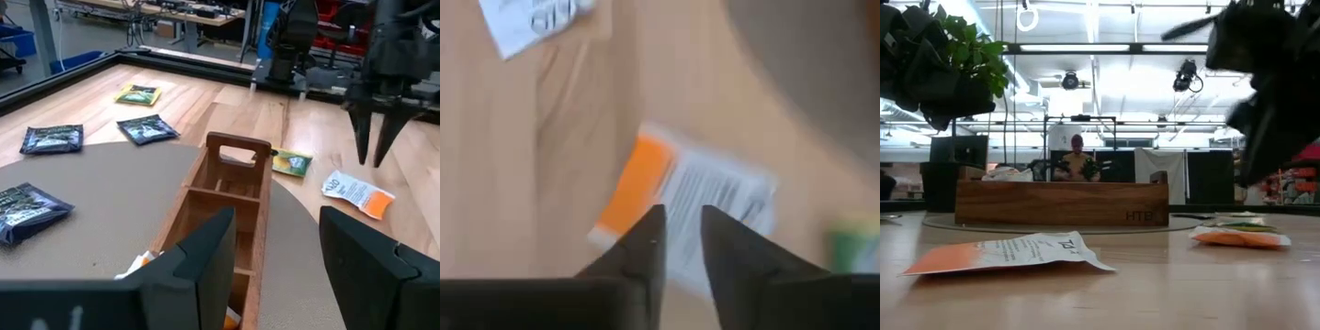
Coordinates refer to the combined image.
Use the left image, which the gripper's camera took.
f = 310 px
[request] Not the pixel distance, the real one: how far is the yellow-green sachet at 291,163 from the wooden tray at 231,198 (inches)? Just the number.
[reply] 6.7
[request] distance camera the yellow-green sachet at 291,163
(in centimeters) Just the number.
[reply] 40.8
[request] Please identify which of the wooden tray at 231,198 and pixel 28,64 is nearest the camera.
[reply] wooden tray at 231,198
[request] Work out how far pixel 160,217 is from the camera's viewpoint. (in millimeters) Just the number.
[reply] 308
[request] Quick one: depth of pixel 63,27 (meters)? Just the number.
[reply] 3.852
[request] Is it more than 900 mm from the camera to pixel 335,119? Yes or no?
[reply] No
